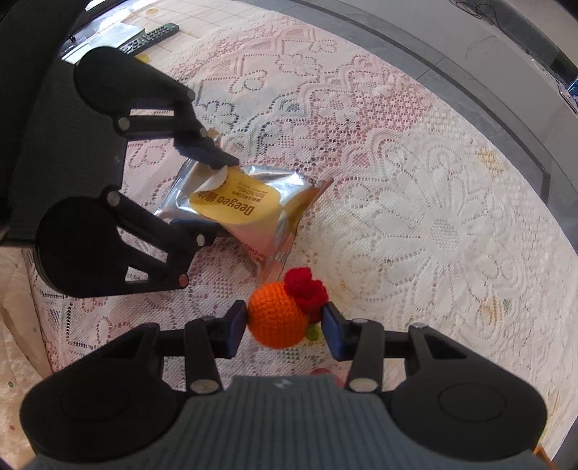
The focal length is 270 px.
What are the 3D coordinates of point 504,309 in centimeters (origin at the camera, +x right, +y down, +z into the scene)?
(21.2, 6.4, 19.3)

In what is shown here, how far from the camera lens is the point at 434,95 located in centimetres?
27.0

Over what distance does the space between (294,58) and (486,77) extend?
1280 millimetres

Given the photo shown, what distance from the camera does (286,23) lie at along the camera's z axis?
0.308 metres

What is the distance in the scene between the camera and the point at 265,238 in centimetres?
16.1

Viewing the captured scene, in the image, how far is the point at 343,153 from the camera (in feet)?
0.765

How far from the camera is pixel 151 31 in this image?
0.977ft

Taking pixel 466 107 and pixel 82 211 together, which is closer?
pixel 82 211

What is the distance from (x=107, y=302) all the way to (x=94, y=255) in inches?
4.61

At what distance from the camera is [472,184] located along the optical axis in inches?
9.14

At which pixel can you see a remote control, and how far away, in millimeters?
[151, 34], 293 millimeters

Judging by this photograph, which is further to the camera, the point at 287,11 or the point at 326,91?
the point at 287,11

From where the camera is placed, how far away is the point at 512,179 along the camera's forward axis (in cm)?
24.0

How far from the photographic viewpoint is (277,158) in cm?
22.9

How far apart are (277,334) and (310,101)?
0.756ft

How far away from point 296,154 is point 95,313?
0.223 meters

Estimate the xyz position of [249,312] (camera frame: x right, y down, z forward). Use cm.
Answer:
(-1.7, 3.2, 12.4)

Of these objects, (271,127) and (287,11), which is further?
(287,11)

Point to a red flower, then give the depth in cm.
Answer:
(306,291), 12.1 cm
